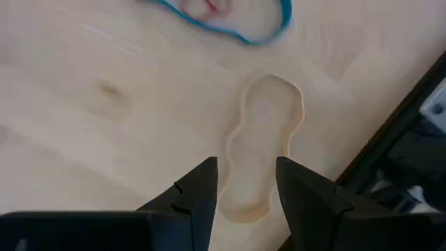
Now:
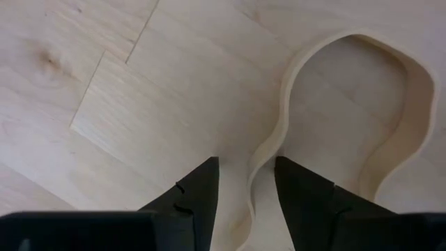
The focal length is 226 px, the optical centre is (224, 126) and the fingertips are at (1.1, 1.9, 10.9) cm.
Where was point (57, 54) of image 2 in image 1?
[116, 86]
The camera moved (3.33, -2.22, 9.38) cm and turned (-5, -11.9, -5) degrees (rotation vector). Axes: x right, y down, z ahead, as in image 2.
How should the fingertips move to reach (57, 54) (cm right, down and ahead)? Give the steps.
Match in image 1: (116, 86)
Lens distortion: small
Without the rotation = (116, 86) rotated by (5, 11.9, 5) degrees = (172, 62)
Disparity in x = 172 − 57 = 115 px
Pixels from centre = 172 − 224 = -52 px
Depth = (focal length × move right − pixels from centre × move ahead) ÷ disparity = (226 × 3.33 − (-52) × 9.38) ÷ 115 = (752.58 − (-487.76)) ÷ 115 = 1240.34 ÷ 115 = 10.8 cm
Right of the camera = (x − centre x) × depth ÷ focal length = (57 − 224) × 10.8 ÷ 226 = -8.0 cm
Down from the camera = (y − centre y) × depth ÷ focal length = (54 − 126) × 10.8 ÷ 226 = -3.4 cm
Offset = (right, down, depth) − fingertips = (-8.0, -3.4, 10.8) − (1.1, 1.9, 10.9) = (-9.1, -5.3, -0.1) cm
Between the fingers? no
